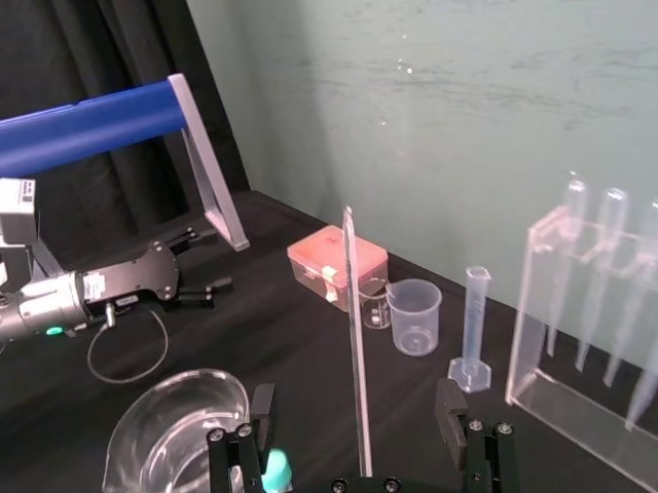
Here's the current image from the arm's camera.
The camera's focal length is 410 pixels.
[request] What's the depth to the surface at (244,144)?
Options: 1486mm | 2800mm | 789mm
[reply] 1486mm
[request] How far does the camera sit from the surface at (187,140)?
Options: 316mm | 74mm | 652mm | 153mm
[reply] 652mm
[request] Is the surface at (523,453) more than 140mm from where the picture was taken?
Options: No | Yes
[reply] Yes
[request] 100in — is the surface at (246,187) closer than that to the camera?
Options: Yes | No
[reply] Yes
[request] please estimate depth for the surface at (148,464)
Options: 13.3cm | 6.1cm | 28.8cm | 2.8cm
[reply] 28.8cm
